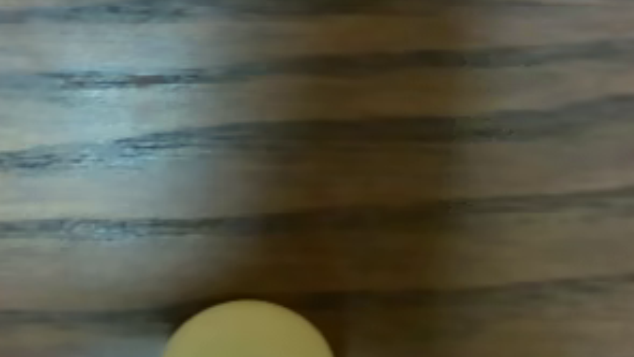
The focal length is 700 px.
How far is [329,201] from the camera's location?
85mm

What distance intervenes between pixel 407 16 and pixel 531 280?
0.036 metres

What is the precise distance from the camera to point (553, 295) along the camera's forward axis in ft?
0.294

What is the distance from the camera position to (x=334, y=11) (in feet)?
0.265

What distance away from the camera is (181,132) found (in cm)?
8.2

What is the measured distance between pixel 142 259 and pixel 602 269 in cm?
5.7

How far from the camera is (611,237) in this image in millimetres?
89

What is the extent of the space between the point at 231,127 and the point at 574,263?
0.150 feet

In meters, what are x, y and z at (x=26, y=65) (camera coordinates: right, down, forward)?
(-0.033, -0.013, 0.079)

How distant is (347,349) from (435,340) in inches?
0.45

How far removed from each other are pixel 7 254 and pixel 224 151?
30 millimetres

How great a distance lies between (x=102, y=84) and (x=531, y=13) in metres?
0.049

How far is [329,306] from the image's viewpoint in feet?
0.288

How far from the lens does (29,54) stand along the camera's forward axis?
79 mm

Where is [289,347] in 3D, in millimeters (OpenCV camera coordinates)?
(-3, 20, 81)

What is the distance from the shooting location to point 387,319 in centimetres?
8.9

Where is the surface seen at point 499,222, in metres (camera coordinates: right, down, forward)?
(0.022, 0.006, 0.087)

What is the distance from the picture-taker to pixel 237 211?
0.084 metres
